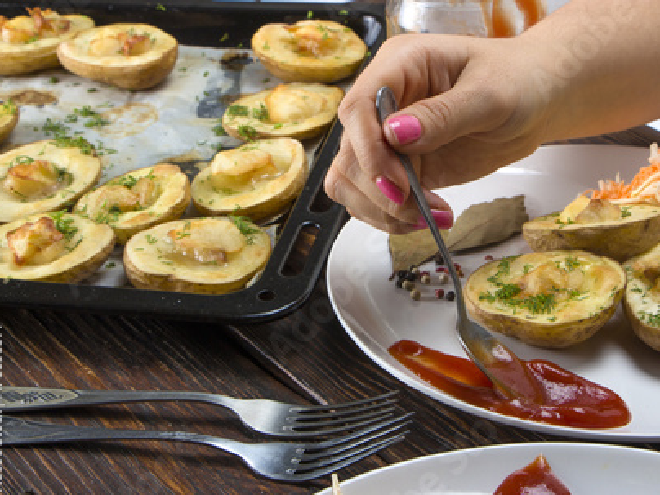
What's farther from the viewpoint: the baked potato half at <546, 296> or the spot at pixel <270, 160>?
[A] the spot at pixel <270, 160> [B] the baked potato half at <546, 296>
[A]
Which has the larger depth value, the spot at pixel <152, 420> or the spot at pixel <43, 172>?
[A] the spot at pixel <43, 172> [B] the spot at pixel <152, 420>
[A]
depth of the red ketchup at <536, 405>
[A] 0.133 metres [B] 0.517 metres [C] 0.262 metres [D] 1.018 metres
[B]
